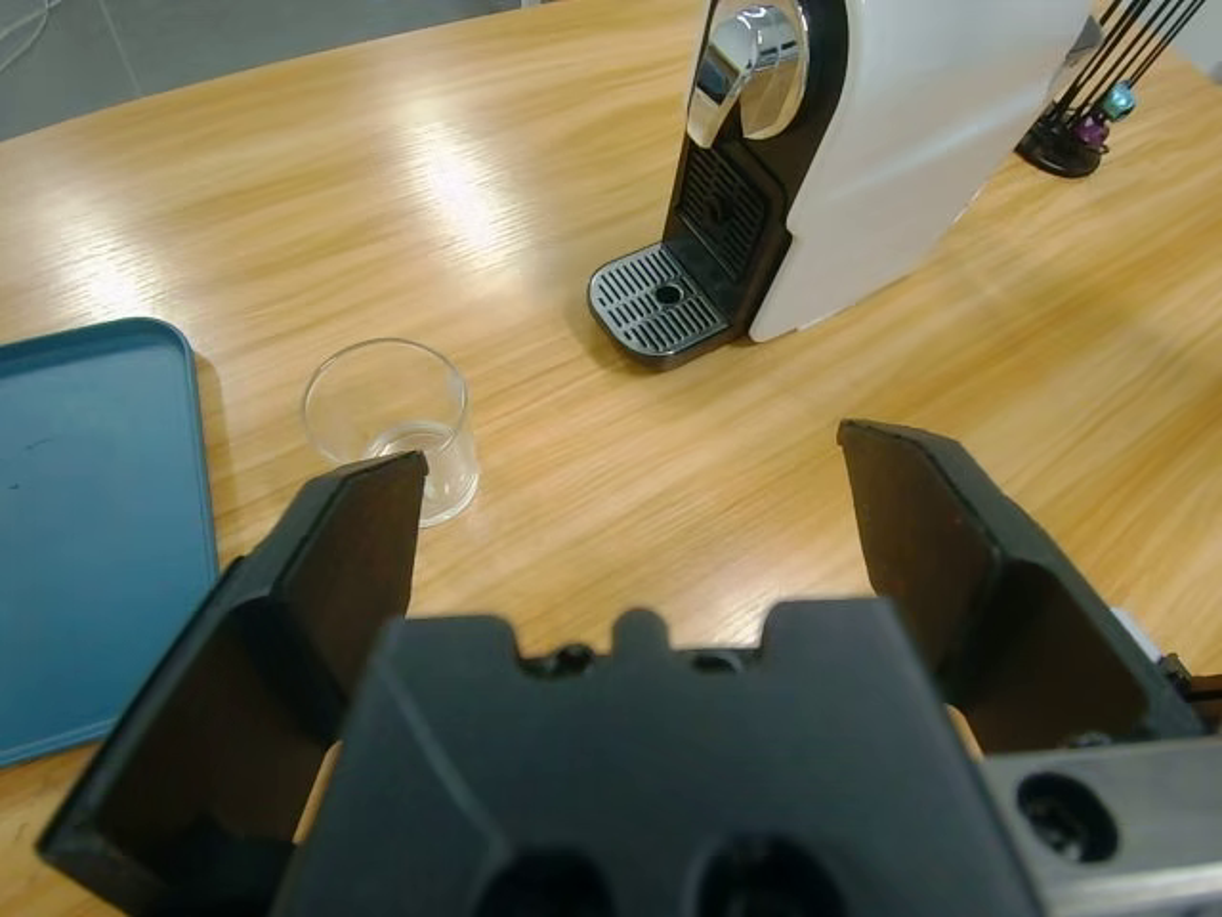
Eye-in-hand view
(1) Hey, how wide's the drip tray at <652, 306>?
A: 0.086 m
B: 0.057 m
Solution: A
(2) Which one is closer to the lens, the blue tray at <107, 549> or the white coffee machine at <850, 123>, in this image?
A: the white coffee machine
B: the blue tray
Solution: A
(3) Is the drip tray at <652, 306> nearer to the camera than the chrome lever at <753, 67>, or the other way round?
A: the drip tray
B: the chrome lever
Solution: B
